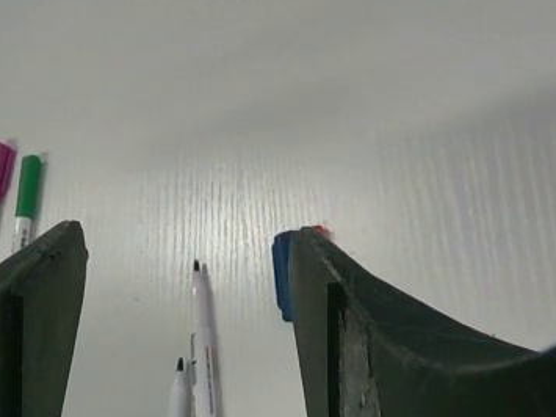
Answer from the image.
A vertical partition drawn in the image halfway between the white pen at 207,413 and the purple-capped pen at 2,157 splits the picture in two. Which part holds the white pen at 207,413: right or left? Answer: right
If someone meant to list the white pen at 207,413 and the purple-capped pen at 2,157 from left to right but mistakenly went right to left, which would they name first, the purple-capped pen at 2,157 or the white pen at 207,413? Answer: the white pen
Which direction should the white pen at 207,413 be pushed, away from the camera or toward the camera, so it ends up the same distance from the lens as the purple-capped pen at 2,157? Answer: away from the camera
